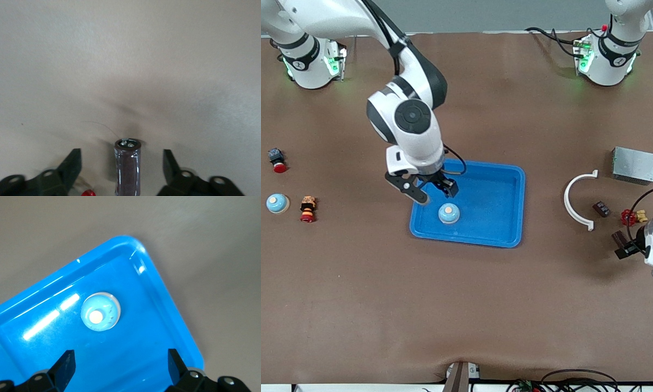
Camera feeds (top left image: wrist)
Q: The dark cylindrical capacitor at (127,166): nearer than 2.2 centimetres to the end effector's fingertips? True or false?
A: true
